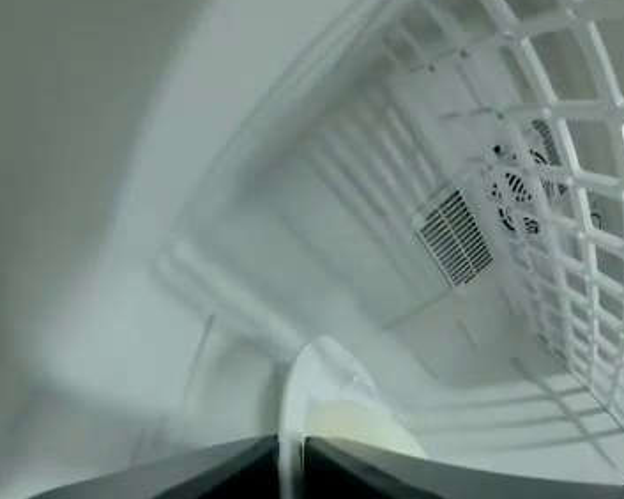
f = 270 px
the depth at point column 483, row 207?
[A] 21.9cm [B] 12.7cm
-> A
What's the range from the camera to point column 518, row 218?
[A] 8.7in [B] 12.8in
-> A
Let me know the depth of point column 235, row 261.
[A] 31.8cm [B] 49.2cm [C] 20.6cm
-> C
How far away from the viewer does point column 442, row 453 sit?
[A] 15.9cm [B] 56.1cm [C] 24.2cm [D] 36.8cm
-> C
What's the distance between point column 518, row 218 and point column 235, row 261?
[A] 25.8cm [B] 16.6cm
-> A
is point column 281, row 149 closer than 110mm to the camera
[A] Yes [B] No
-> B
